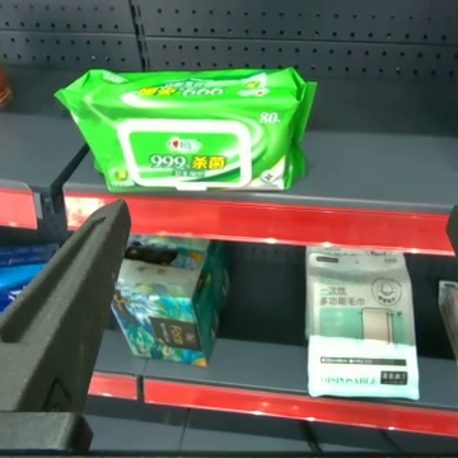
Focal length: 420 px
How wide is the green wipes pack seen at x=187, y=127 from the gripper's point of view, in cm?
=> Approx. 10.5 cm.
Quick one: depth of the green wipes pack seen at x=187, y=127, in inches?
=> Approx. 13.6 in.
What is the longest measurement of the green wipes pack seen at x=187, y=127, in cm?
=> Approx. 19.5 cm.
